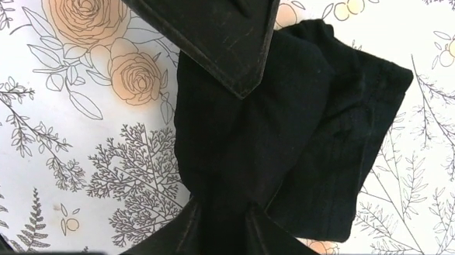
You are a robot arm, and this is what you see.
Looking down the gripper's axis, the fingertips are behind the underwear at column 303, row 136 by 1.4 centimetres.
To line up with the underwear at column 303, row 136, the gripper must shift right.
